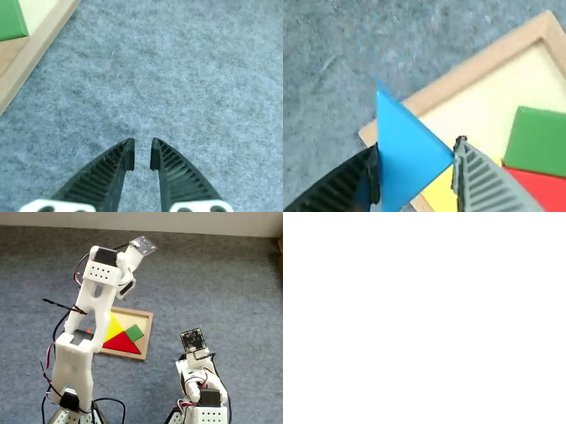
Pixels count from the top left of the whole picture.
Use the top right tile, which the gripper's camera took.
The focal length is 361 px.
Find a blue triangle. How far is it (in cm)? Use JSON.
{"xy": [406, 151], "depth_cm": 12.5}
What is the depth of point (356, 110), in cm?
21.2
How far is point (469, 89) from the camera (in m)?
0.199
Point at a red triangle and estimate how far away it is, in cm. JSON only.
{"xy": [562, 195], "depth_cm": 20.2}
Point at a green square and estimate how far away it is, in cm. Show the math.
Pixel: (544, 141)
Edge pixels: (539, 172), (551, 111)
Size in the image = √((551 - 539)² + (172 - 111)²) = 62 px
Real size ≈ 3.5 cm
Depth = focal length × real size / size in the image = 361 × 3.5 / 62 = 20.4 cm
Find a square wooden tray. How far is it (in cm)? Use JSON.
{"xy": [466, 66], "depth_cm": 19.4}
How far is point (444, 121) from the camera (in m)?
0.206
